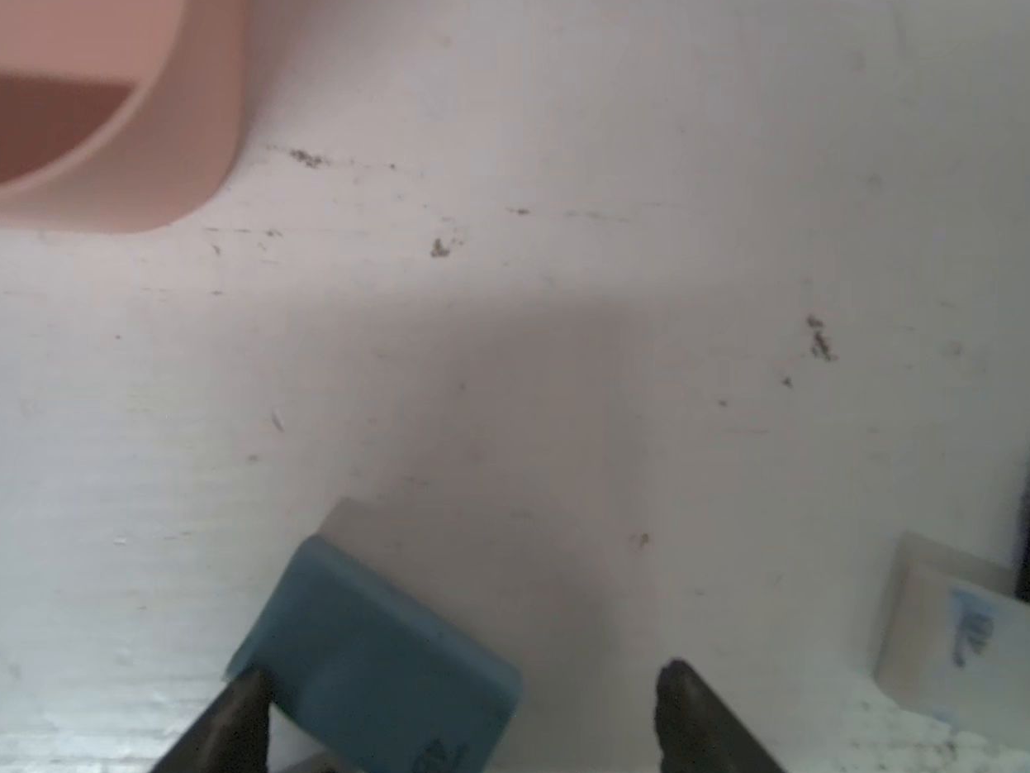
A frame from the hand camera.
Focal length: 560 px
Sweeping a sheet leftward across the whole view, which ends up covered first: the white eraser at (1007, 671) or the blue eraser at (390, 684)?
the white eraser
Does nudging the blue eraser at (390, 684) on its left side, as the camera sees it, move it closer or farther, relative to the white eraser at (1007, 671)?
closer
